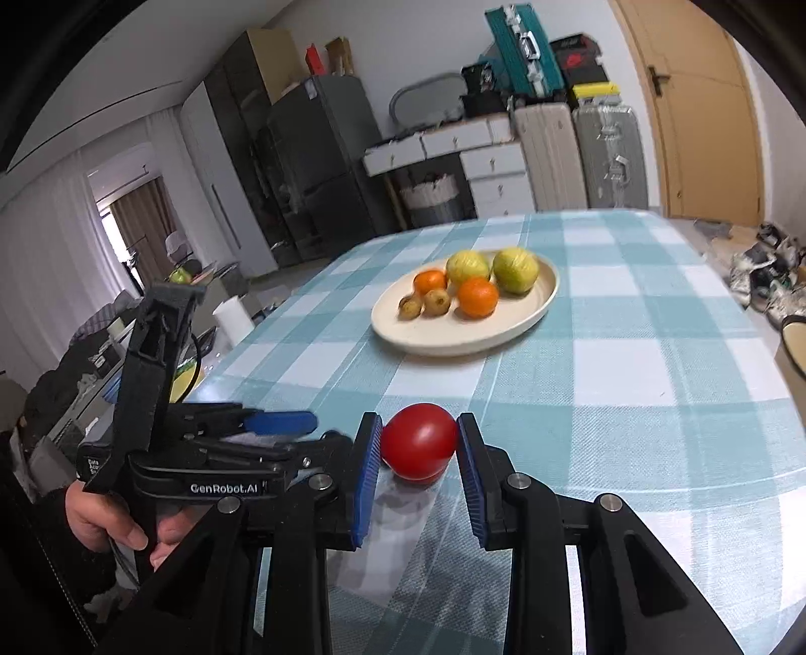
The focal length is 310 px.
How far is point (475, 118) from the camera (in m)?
1.339
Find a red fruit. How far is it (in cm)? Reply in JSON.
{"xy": [419, 444], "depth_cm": 10.6}
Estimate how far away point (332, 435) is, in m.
0.202
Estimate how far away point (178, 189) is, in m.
2.324
